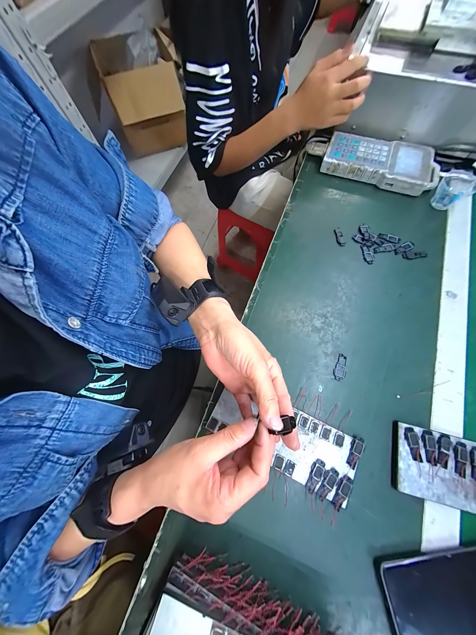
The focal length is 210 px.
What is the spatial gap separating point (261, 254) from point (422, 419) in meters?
0.786

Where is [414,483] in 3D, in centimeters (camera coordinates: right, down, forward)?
(22.3, 20.9, 25.9)

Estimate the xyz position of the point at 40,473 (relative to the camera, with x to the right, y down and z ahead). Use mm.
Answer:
(-157, 125, 164)

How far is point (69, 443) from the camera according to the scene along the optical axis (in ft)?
0.611

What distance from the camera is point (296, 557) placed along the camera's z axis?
0.247 metres

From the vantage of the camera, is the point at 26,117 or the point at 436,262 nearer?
the point at 26,117

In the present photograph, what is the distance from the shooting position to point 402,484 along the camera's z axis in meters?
0.259

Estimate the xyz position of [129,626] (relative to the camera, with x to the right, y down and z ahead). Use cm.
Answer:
(-12.3, 35.2, 23.4)

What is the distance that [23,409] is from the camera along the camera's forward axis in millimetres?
165

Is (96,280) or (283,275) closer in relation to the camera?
(96,280)

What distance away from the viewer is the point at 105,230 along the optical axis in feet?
0.660

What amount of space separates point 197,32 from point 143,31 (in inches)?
34.21

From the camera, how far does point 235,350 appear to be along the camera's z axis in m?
0.216

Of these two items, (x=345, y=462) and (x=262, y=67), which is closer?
(x=345, y=462)

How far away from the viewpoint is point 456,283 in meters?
0.350

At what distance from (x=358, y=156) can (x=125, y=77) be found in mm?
1175

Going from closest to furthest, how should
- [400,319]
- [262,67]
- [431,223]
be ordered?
[400,319]
[431,223]
[262,67]

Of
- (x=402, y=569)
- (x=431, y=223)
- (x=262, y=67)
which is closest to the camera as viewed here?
(x=402, y=569)

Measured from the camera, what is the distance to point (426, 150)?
41.9 cm

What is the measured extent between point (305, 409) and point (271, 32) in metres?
0.741

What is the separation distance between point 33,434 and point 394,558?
400 mm

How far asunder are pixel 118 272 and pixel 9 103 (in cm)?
13.2

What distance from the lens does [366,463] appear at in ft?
0.898
